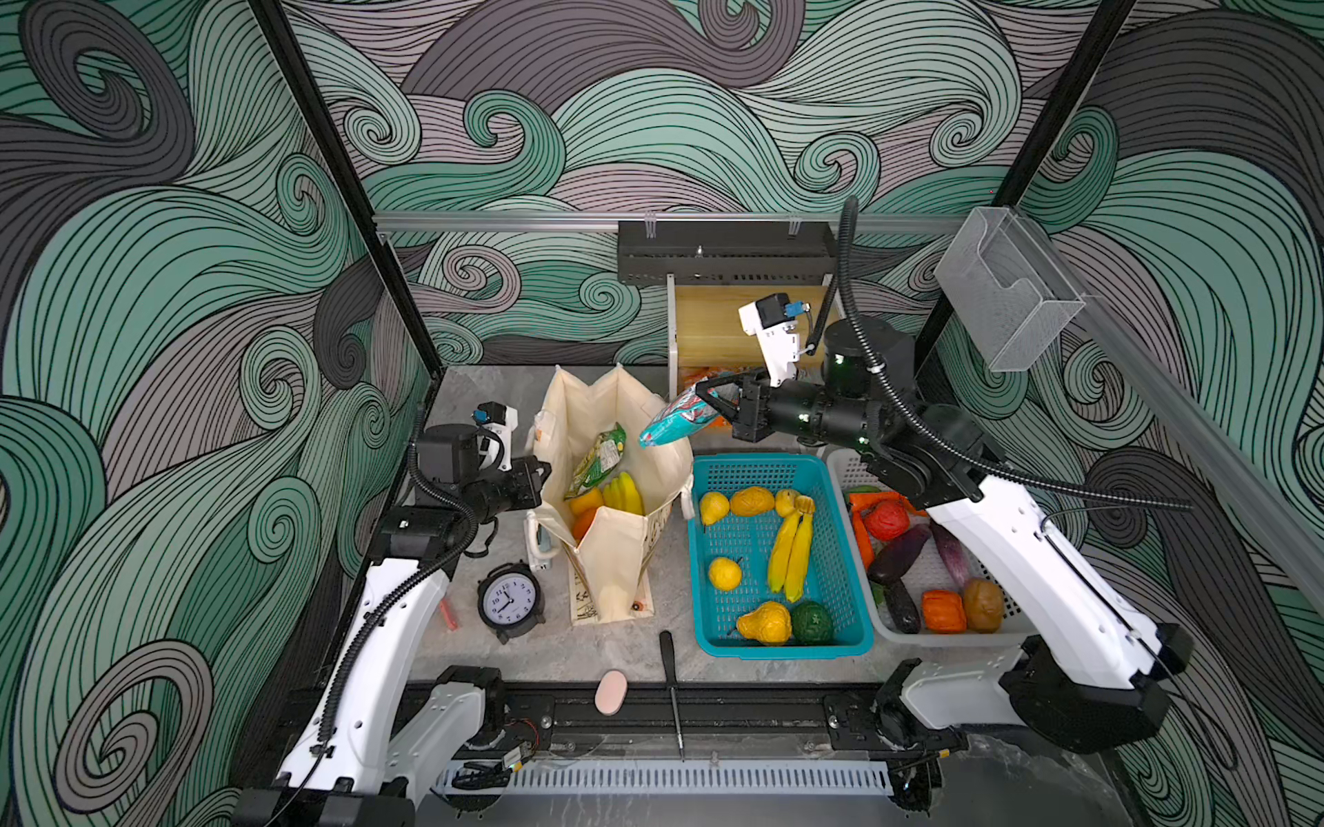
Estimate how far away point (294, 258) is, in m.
0.787
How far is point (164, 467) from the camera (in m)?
0.585
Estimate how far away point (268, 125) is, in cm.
73.8
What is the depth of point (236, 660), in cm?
68.2
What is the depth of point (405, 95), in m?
0.816
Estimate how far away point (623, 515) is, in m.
0.670
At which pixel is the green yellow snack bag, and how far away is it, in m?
(604, 455), 0.944 m
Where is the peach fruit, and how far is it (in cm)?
(593, 499), 93.2 cm
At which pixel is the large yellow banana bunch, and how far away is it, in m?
(623, 493), 0.925 m
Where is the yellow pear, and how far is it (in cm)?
(769, 623), 78.4 cm
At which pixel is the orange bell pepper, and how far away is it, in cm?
(944, 612), 80.2 cm
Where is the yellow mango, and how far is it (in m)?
(751, 501), 0.939 m
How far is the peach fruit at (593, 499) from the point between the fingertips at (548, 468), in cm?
19.9
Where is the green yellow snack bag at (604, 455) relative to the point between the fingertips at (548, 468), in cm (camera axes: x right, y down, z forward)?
6.7, -0.2, 18.8
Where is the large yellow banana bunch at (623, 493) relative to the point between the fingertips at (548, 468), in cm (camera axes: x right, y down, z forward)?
10.3, 6.6, 16.9
